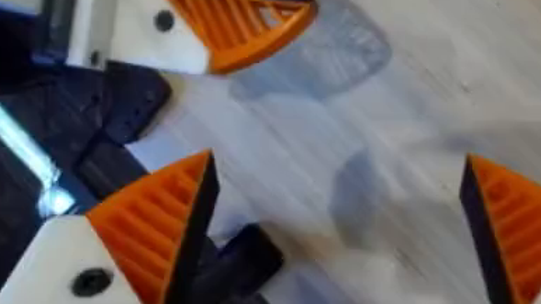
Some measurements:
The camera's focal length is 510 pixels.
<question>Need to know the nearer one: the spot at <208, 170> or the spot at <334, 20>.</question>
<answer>the spot at <208, 170></answer>
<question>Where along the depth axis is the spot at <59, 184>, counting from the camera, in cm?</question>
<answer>~159.4 cm</answer>
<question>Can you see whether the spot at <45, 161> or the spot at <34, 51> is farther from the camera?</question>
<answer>the spot at <45, 161></answer>
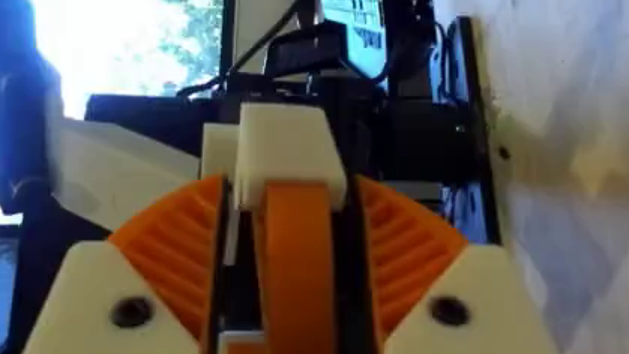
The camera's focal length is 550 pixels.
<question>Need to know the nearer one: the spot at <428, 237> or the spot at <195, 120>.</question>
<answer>the spot at <428, 237></answer>
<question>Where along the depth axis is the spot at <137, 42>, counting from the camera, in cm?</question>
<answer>~274.7 cm</answer>
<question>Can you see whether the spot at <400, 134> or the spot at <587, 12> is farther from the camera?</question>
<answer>the spot at <400, 134></answer>
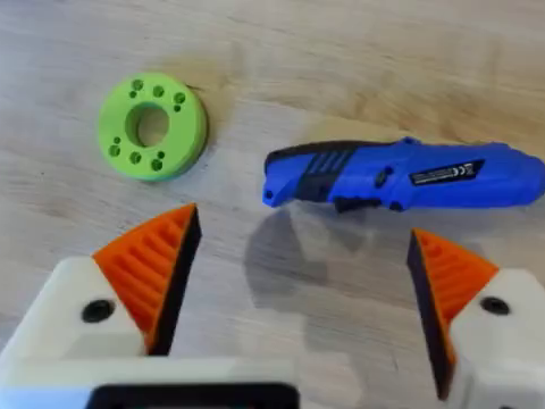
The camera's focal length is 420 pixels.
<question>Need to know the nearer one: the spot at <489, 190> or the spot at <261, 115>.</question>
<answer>the spot at <489, 190></answer>
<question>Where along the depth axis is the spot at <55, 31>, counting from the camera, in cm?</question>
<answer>~38.5 cm</answer>
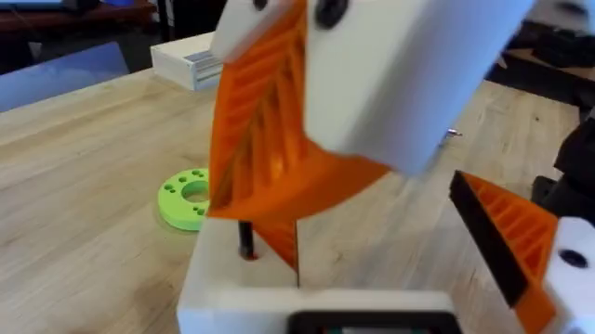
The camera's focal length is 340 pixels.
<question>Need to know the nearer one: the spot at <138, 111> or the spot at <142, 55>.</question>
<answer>the spot at <138, 111></answer>
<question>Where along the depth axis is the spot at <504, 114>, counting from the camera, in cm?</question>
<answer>~68.3 cm</answer>
